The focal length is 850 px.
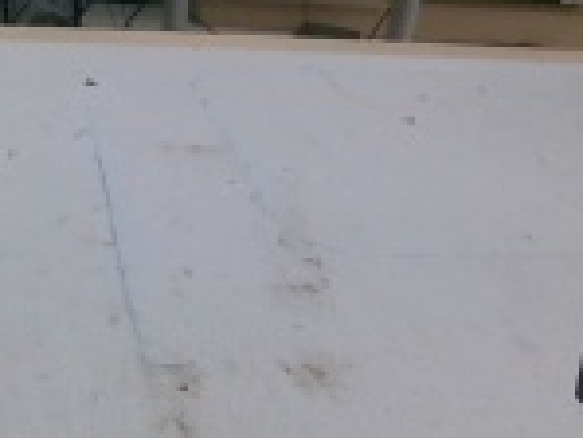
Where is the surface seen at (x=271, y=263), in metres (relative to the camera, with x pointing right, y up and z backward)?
(-0.007, -0.015, -0.287)

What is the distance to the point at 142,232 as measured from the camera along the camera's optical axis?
29.0 cm

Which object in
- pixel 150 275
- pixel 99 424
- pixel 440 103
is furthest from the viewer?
pixel 440 103

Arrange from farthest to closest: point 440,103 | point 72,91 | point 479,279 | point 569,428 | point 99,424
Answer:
point 440,103, point 72,91, point 479,279, point 569,428, point 99,424

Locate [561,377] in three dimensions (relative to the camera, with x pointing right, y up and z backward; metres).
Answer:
(0.075, -0.045, -0.258)

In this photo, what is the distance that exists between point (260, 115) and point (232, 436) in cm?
22.3

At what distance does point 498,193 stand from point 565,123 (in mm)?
114

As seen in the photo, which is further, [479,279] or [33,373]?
[479,279]

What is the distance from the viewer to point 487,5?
2714 mm

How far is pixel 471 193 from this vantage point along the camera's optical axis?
36.2cm

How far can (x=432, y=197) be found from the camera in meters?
0.35

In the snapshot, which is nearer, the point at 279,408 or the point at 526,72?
the point at 279,408

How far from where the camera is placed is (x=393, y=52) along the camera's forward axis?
1.764 ft

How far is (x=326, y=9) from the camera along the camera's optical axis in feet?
7.55

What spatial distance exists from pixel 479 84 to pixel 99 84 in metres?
0.22

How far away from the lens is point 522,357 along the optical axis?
263 mm

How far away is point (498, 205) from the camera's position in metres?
0.36

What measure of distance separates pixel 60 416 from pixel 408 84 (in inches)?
12.87

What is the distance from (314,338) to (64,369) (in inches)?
2.93

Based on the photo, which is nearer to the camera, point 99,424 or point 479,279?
point 99,424

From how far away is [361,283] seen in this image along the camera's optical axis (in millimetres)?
285

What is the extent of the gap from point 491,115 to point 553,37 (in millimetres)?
2488

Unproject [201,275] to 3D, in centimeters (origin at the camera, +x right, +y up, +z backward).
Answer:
(-2.9, -1.8, -27.3)
